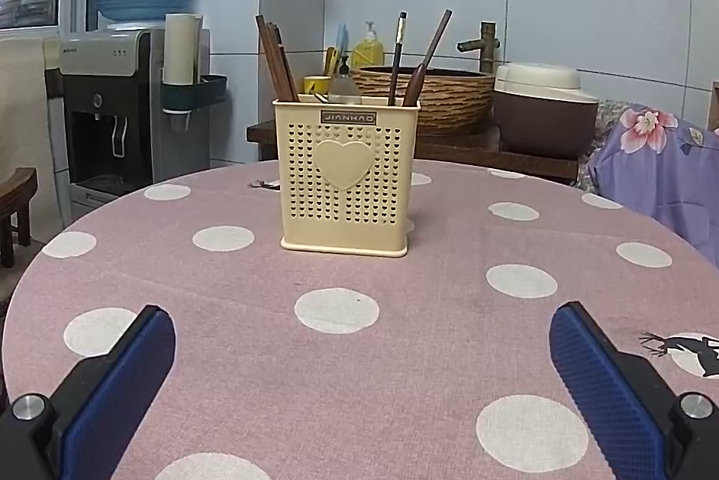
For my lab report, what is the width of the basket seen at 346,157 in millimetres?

131

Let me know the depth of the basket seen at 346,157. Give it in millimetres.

459

